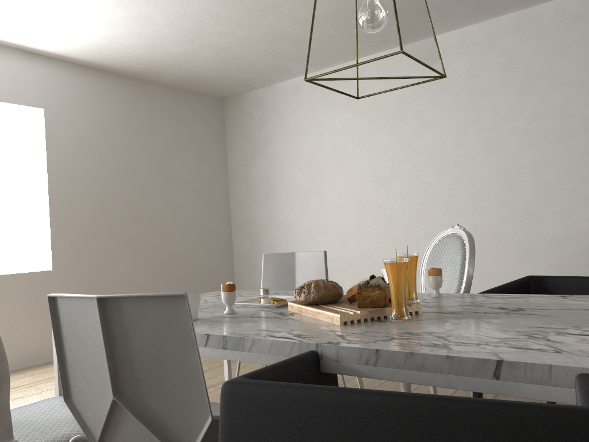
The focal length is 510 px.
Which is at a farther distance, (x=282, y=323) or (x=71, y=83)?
(x=71, y=83)

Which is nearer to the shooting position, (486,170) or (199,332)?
(199,332)

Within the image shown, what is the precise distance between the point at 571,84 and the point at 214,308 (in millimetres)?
3082

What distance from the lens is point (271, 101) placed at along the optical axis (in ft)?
17.1

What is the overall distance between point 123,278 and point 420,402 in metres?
4.10

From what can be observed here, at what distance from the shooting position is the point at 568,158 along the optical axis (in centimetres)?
359

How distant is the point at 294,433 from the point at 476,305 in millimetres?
931

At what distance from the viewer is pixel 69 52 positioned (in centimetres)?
398

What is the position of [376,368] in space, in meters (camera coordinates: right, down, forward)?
(0.17, 0.30, 1.05)

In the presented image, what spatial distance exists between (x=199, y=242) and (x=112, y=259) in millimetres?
1014

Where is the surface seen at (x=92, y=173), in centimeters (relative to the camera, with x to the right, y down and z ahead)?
(-170, -40, 428)

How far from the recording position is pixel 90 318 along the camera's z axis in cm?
99

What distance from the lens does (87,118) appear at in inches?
169

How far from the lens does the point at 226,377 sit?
2495mm

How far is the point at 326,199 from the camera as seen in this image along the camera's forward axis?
4810mm

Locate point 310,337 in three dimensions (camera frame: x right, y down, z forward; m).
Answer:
(0.04, 0.28, 1.21)

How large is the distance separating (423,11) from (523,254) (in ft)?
9.14

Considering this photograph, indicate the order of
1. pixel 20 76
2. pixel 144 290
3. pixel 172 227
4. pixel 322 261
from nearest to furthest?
1. pixel 322 261
2. pixel 20 76
3. pixel 144 290
4. pixel 172 227

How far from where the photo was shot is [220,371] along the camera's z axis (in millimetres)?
3234

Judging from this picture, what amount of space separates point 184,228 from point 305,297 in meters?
3.67

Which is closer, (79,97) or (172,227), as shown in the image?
(79,97)

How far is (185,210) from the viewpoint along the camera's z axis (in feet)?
16.6

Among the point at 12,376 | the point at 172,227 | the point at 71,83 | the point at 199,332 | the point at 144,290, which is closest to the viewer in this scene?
the point at 199,332
